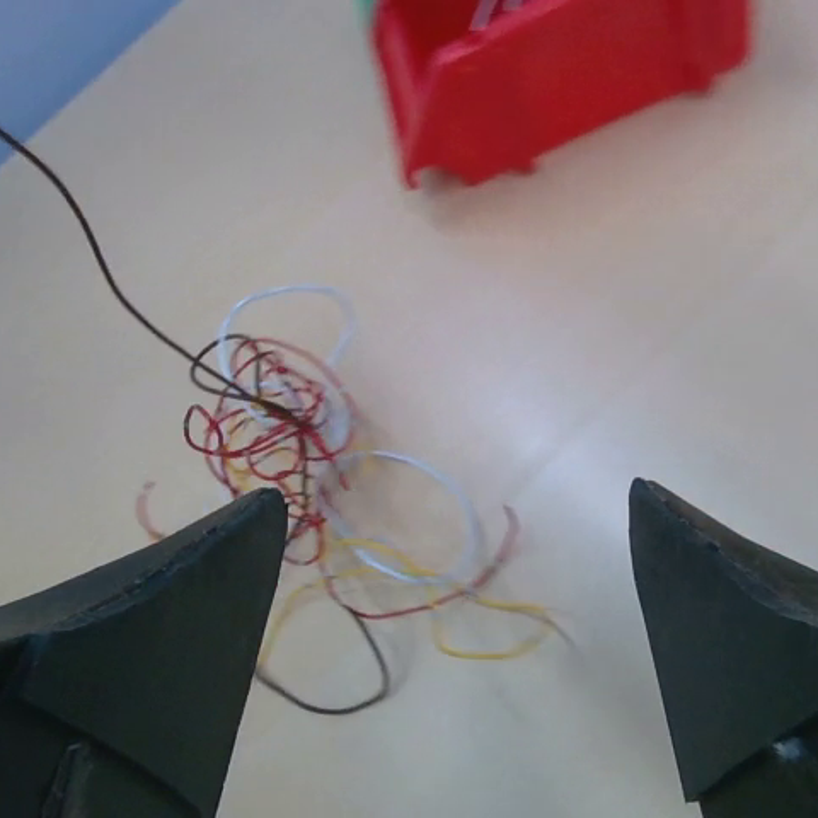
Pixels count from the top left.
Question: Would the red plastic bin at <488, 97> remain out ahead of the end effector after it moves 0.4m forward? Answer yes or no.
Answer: no

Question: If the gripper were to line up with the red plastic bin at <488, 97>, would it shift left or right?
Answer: Easy: right.

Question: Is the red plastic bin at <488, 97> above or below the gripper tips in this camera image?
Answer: The red plastic bin at <488, 97> appears above the gripper tips in the camera image.

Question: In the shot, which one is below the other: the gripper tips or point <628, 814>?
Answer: In the shot, point <628, 814> is below the gripper tips.

